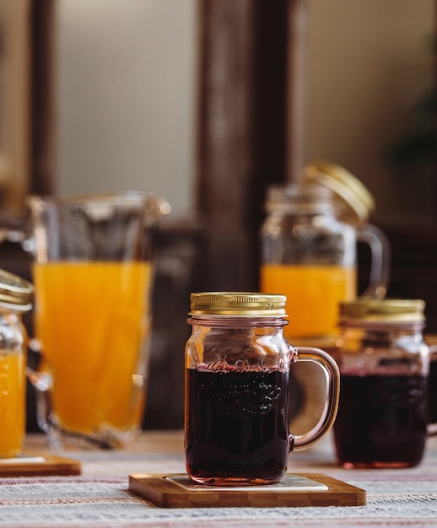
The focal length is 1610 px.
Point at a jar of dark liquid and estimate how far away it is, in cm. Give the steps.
Pixel: (244, 390)
Endpoints: (244, 293), (245, 482)
Span in the image = sqrt((245 - 244)^2 + (482 - 293)^2) = 189 px
Actual span: about 13.6 cm
Depth = focal length * actual span / span in the image = 1610 * 13.6 / 189 = 115.9 cm
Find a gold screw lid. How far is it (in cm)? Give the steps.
Pixel: (238, 304)
Endpoints: (191, 303), (284, 305)
Span in the image = sqrt((284 - 191)^2 + (305 - 303)^2) = 93 px
Actual span: about 6.7 cm
Depth = focal length * actual span / span in the image = 1610 * 6.7 / 93 = 116.0 cm
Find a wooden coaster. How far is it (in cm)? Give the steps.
Pixel: (245, 495)
Endpoints: (129, 488), (365, 495)
Span in the image = sqrt((365 - 129)^2 + (495 - 488)^2) = 236 px
Actual span: about 16.7 cm
Depth = focal length * actual span / span in the image = 1610 * 16.7 / 236 = 113.9 cm
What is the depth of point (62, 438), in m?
1.475
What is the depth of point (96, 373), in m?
1.491
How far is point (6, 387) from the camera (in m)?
1.271
